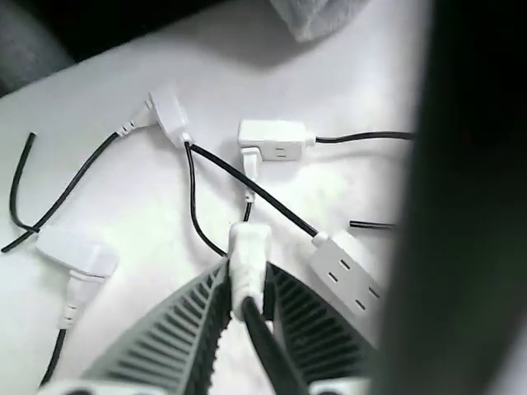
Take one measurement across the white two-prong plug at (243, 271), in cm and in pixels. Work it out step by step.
Real span ~ 1.2 cm
Endpoints: (229, 270), (265, 274)
Apparent span = sqrt((265 - 229)**2 + (274 - 270)**2) = 36 px
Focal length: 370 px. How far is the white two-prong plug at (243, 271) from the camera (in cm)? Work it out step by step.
Distance from the camera = focal length * real span / apparent span = 370 * 1.2 / 36 = 12.3 cm
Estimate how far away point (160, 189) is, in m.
0.252
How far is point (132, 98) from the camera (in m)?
0.275
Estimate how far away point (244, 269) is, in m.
0.118
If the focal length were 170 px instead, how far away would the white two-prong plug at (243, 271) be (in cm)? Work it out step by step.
Distance from the camera = focal length * real span / apparent span = 170 * 1.2 / 36 = 5.7 cm
